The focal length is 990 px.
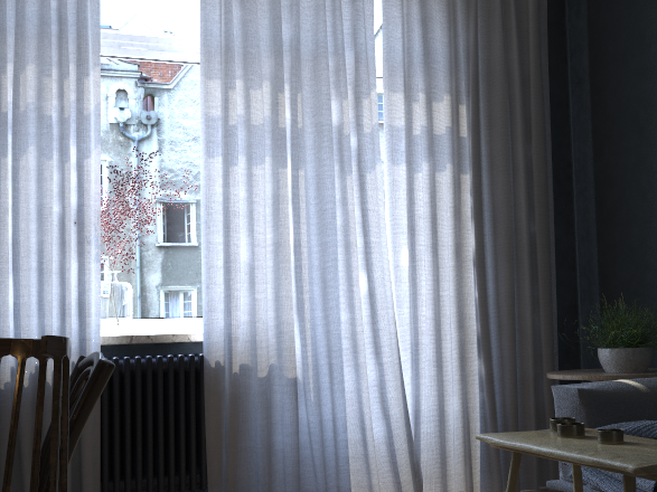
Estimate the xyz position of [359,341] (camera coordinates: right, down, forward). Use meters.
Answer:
(0.15, 0.44, 4.58)

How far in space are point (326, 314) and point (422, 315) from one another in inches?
19.0

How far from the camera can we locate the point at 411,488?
181 inches

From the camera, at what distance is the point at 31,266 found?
4.23m

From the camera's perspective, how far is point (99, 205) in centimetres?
436

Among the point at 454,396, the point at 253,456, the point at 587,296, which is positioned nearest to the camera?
the point at 253,456

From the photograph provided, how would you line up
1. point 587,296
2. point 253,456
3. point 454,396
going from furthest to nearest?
point 587,296
point 454,396
point 253,456

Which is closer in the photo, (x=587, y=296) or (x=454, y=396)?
(x=454, y=396)

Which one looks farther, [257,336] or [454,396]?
[454,396]

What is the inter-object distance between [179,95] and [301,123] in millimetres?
669

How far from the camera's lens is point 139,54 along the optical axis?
4813mm

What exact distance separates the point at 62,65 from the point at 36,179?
492 mm

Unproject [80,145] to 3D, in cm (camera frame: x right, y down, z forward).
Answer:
(-104, -42, 429)

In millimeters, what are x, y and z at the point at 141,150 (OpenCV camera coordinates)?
(-882, -454, 4805)

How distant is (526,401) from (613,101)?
1598 millimetres

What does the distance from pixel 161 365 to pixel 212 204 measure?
740mm

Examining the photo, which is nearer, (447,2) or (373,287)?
(373,287)

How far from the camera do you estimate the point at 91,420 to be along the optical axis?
422 cm

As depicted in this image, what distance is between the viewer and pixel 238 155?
4558 mm

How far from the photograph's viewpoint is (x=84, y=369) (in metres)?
1.86

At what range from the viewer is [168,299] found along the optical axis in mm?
4786

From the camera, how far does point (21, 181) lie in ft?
13.8

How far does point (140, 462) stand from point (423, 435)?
1302mm
